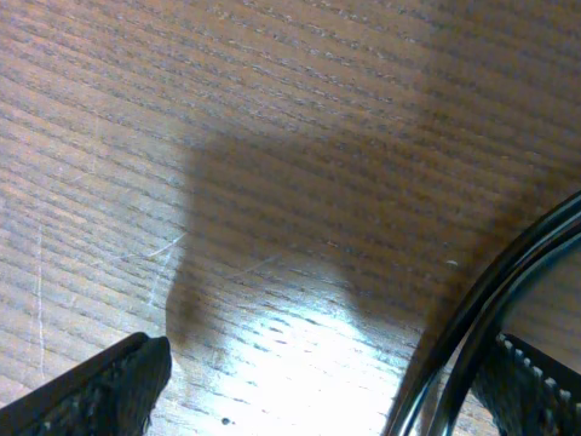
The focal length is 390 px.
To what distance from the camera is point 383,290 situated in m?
0.093

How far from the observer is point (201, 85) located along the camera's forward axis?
0.298ft

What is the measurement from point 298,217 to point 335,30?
42 millimetres

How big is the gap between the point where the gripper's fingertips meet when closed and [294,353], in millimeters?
8

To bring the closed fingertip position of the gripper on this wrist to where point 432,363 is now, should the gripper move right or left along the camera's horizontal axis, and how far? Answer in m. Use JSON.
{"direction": "right", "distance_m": 0.028}

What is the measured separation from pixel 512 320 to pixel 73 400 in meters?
0.092

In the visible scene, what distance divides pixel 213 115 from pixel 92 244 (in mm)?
46

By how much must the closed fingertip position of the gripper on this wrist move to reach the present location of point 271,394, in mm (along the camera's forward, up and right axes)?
(9, -13, -12)

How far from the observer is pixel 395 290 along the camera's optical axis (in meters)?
0.093

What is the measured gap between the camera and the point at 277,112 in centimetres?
8.9

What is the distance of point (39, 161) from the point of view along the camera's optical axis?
0.102 meters

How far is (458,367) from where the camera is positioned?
3.64 inches

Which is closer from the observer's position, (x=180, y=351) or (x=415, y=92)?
(x=415, y=92)

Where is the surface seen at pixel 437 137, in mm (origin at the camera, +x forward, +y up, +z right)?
(84, 18, 32)

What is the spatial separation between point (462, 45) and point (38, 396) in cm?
10.1

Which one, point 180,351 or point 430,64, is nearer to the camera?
point 430,64

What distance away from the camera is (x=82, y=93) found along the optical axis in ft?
0.316

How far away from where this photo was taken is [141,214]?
0.328ft

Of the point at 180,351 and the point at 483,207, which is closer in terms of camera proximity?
the point at 483,207

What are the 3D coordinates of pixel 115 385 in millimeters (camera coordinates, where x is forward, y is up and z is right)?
(82, -34, -35)

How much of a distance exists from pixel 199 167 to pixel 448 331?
7.1 cm

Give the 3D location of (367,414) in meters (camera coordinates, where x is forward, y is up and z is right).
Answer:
(0.101, -0.051, 0.020)

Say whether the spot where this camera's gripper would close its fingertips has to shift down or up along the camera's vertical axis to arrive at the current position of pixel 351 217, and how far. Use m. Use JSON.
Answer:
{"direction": "up", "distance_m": 0.034}

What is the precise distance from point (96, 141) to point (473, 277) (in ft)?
0.314

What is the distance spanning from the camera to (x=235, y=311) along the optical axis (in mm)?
101
